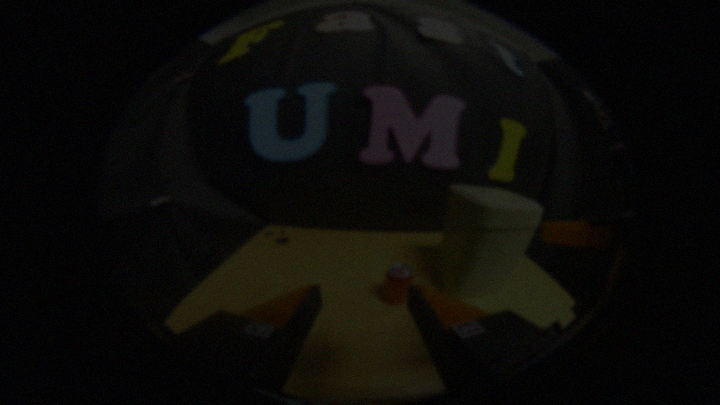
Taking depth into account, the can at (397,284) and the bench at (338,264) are 23.8 centimeters apart.
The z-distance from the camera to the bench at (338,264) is 52.8 centimeters.
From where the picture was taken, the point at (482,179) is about 57.1 centimeters away.
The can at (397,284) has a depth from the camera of 34.1 centimeters.
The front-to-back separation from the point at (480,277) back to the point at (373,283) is 14.4 centimeters.
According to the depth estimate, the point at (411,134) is 52.4 centimeters from the camera.
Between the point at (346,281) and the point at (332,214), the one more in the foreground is the point at (346,281).
